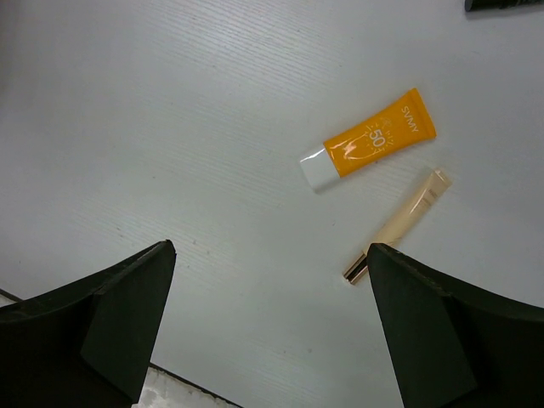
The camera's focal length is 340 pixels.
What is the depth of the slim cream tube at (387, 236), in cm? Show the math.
Physical span ≈ 12.4 cm
Opposite edges: (348, 280), (444, 174)
Span in the image = √((444 − 348)² + (280 − 174)²) = 143 px
Depth = focal length × physical span / span in the image = 340 × 12.4 / 143 = 29.5 cm
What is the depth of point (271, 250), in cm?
32.3
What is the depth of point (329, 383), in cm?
33.1
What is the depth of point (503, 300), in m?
0.081
